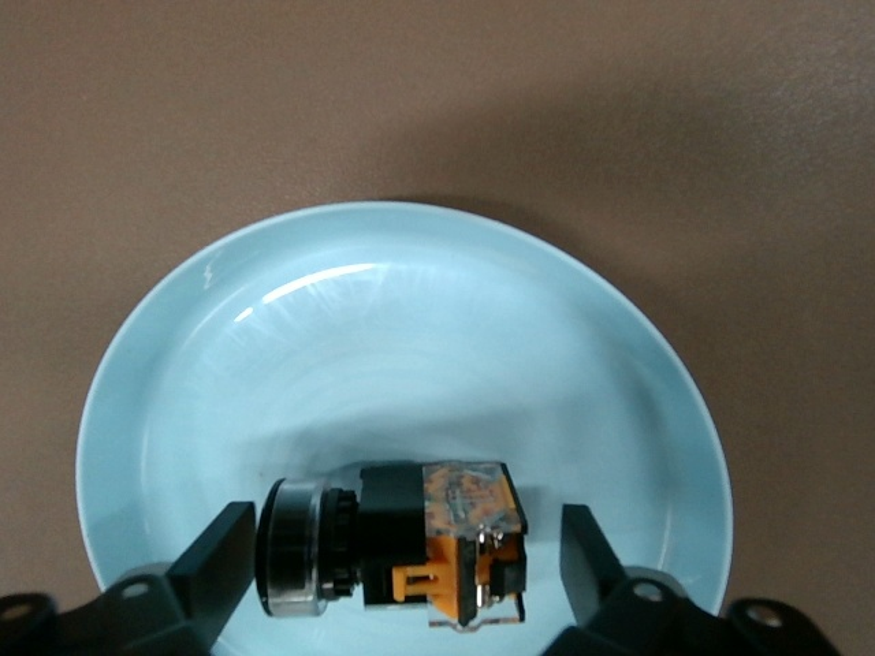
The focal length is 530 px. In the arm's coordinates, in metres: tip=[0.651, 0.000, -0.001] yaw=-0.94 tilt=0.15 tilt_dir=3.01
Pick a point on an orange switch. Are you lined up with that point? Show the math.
Orange switch: pixel (434, 545)
Where the gripper would land: (408, 534)
Offset right in the picture ~ 0.012 m
Offset up in the picture ~ 0.018 m (measured in the arm's xy plane; from this camera angle, the point appears below the landing spot)
Picture right, in the arm's axes = (cos(yaw), sin(yaw)) = (cos(-0.94), sin(-0.94)) = (0.590, -0.808)
Picture up, in the arm's axes = (-sin(yaw), cos(yaw)) = (0.808, 0.590)
Move = offset right * picture right + offset up * picture up = 0.012 * (0.590, -0.808) + 0.018 * (0.808, 0.590) = (0.022, 0.001) m
Target = tip + move = (0.651, 0.000) + (0.022, 0.001) = (0.673, 0.001) m
Distance to move = sqrt(0.022**2 + 0.001**2) = 0.022 m
Lined up (within 0.02 m)? 0.022 >= 0.02, so no
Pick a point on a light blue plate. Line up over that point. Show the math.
Light blue plate: pixel (412, 343)
Where the gripper would land: (408, 534)
Offset right in the picture ~ 0.004 m
Offset up in the picture ~ 0.061 m
Picture right, in the arm's axes = (cos(yaw), sin(yaw)) = (cos(-0.94), sin(-0.94)) = (0.590, -0.808)
Picture up, in the arm's axes = (-sin(yaw), cos(yaw)) = (0.808, 0.590)
Move = offset right * picture right + offset up * picture up = 0.004 * (0.590, -0.808) + 0.061 * (0.808, 0.590) = (0.052, 0.033) m
Target = tip + move = (0.651, 0.000) + (0.052, 0.033) = (0.703, 0.033) m
Distance to move = sqrt(0.052**2 + 0.033**2) = 0.062 m
Already lined up (within 0.02 m)? 0.062 >= 0.02, so no
